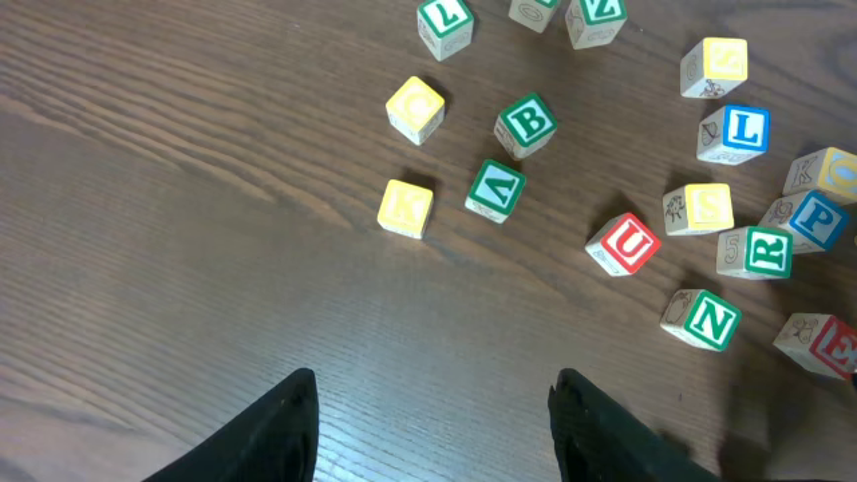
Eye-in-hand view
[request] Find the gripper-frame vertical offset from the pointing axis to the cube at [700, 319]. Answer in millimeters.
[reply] 93 mm down.
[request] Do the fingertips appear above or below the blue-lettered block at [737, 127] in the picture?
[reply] Below.
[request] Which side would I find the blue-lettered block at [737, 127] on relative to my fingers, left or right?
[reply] Right.
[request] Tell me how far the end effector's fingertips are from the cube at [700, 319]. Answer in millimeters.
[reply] Roughly 248 mm.
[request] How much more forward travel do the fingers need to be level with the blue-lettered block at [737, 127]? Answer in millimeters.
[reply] Roughly 222 mm.
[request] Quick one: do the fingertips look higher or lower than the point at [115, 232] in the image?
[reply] Lower.
